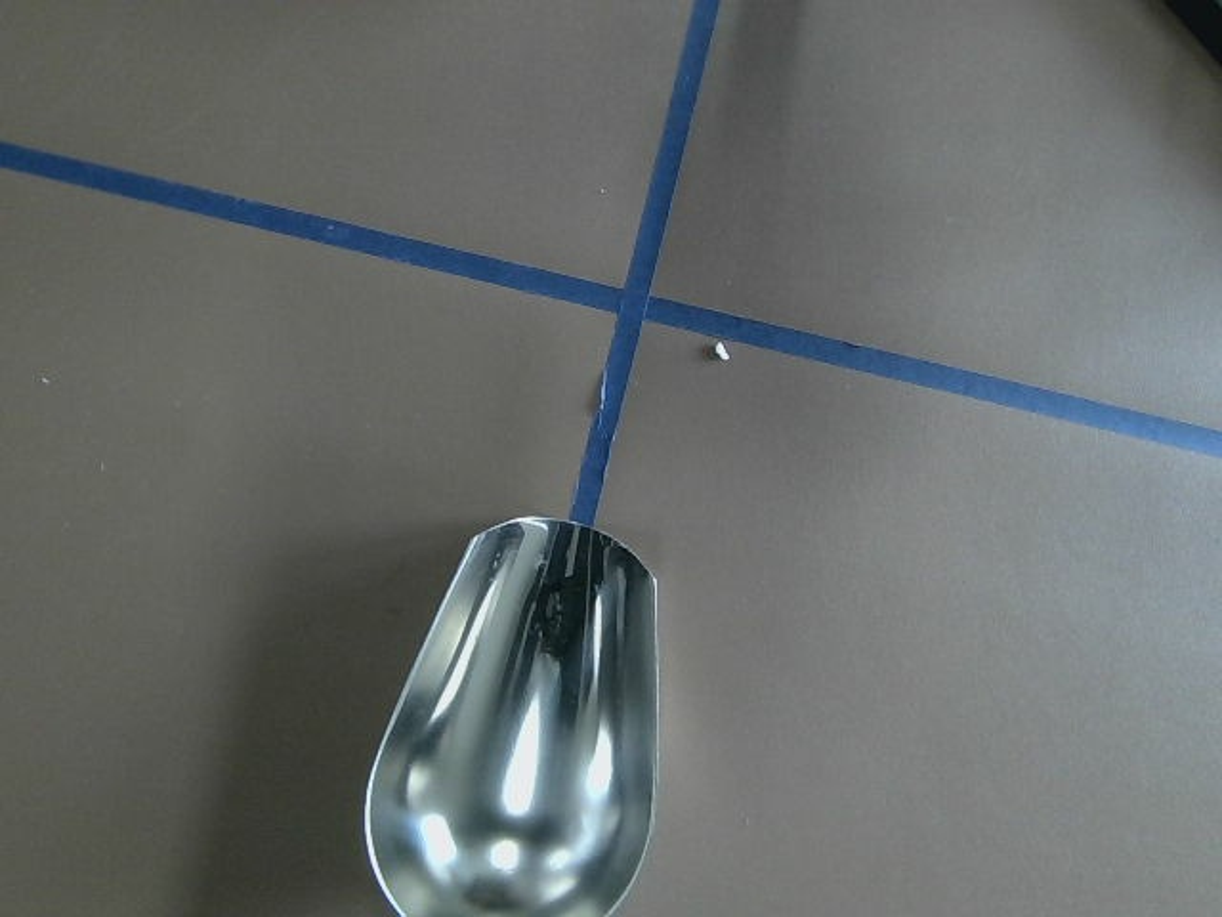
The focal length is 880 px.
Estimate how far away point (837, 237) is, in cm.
35.1
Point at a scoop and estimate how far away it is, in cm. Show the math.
Position in the image: (516, 768)
Endpoints: (394, 715), (655, 720)
Apparent size = √((655 − 394)² + (720 − 715)²) = 261 px
Physical size ≈ 9.4 cm
Distance from the camera = focal length × physical size / apparent size = 880 × 9.4 / 261 = 31.7 cm
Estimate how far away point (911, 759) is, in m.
0.341
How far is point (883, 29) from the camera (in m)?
0.355
